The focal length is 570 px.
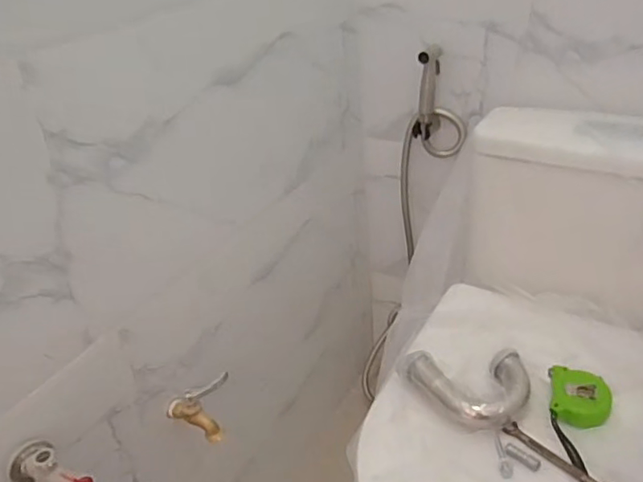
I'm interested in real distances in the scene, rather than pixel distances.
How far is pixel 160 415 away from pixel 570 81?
2.411 feet

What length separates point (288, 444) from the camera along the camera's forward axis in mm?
991

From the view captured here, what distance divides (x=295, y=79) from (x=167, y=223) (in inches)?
11.88

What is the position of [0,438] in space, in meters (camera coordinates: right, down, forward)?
(-0.306, 0.188, 0.549)

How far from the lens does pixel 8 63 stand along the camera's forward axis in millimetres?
489

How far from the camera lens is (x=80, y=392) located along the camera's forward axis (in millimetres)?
623

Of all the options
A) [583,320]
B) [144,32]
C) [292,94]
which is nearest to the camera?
[144,32]

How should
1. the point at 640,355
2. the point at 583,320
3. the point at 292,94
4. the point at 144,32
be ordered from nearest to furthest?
the point at 144,32 < the point at 640,355 < the point at 583,320 < the point at 292,94

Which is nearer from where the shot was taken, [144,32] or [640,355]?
[144,32]

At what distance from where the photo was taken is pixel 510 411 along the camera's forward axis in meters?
0.65

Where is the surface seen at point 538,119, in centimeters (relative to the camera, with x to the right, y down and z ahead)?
(29.8, -16.7, 76.8)

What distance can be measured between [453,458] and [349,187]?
0.55m

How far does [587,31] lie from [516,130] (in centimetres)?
17.5

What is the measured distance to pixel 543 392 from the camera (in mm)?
673

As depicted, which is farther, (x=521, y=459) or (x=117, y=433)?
(x=117, y=433)

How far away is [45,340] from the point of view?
0.57 meters

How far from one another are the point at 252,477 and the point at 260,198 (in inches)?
17.98

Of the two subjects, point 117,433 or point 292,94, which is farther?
point 292,94

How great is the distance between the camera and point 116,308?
64.2cm

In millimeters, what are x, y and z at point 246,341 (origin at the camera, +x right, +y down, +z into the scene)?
(-114, 152, 864)

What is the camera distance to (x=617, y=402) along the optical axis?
0.64 m

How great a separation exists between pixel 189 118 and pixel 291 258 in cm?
32.8

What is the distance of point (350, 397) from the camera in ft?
3.85
